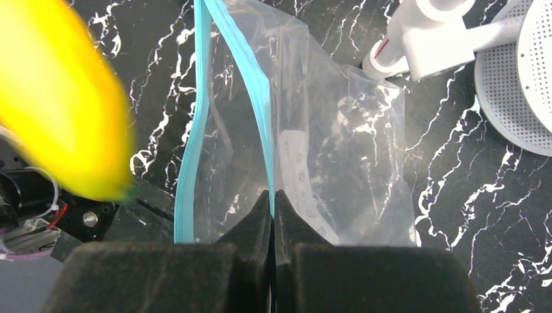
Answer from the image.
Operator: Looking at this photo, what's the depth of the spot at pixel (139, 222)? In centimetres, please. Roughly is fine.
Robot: about 37 cm
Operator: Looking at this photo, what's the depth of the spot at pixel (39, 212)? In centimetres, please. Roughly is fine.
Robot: about 34 cm
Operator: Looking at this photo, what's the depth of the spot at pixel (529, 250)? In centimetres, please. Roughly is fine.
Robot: about 33 cm
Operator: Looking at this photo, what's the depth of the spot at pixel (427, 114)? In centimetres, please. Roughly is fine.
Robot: about 33 cm
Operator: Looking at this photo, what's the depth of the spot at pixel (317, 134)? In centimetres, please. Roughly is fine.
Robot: about 34 cm
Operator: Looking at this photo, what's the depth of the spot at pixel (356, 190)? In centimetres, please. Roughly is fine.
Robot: about 34 cm
